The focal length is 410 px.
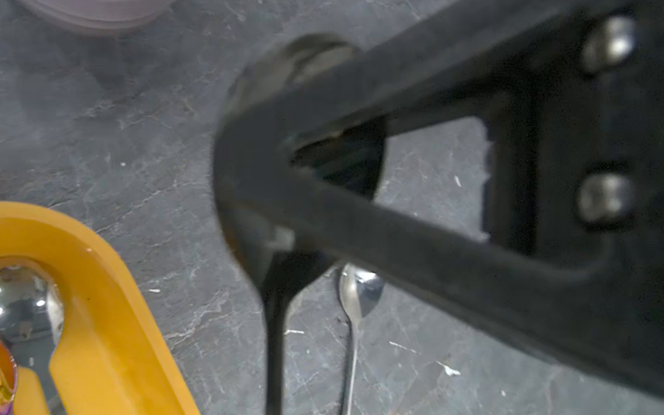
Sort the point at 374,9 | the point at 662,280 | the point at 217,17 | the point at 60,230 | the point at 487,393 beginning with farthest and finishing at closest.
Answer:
the point at 374,9 → the point at 487,393 → the point at 217,17 → the point at 60,230 → the point at 662,280

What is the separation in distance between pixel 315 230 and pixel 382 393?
0.24 metres

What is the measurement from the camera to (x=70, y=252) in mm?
156

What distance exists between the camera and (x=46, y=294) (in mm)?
165

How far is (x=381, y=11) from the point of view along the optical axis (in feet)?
1.31

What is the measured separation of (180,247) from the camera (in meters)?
0.23

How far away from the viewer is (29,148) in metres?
0.20

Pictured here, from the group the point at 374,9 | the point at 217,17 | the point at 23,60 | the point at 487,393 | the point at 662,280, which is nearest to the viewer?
the point at 662,280

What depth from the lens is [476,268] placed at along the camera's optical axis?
68mm

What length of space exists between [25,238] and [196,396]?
0.12 meters

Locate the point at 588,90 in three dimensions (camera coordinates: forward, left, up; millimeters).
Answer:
(73, -37, 16)

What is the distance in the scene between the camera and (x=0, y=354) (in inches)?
6.02

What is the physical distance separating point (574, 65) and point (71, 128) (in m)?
0.23

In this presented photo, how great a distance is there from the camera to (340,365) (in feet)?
0.90

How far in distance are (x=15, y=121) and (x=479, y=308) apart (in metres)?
0.24

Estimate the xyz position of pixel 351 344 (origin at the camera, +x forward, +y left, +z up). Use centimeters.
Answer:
(28.1, -1.1, -8.7)

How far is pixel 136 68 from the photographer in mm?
248

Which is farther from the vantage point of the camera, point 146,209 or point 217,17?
point 217,17

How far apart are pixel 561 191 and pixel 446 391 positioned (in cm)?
27.9

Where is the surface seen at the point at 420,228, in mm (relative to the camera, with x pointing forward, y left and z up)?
(71, -13, -4)

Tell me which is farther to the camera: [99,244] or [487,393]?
[487,393]

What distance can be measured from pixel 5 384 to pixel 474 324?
0.629 ft
